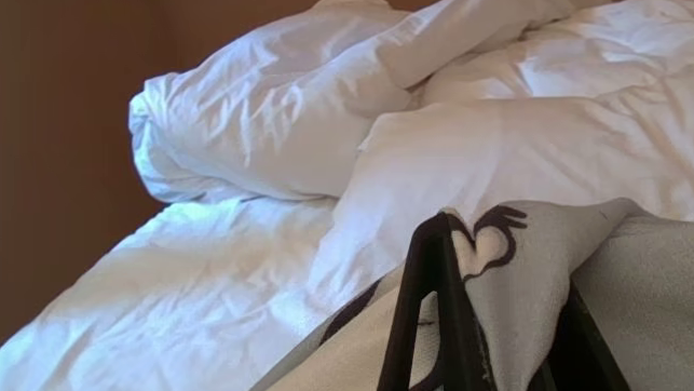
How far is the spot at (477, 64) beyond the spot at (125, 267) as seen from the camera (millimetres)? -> 201 mm
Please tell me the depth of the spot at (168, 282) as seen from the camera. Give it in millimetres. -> 1103 mm
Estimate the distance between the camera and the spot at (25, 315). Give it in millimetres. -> 2034 mm
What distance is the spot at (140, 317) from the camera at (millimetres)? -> 1020 mm
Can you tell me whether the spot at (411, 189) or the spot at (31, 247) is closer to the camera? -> the spot at (411, 189)
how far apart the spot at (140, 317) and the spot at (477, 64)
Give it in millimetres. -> 791 mm
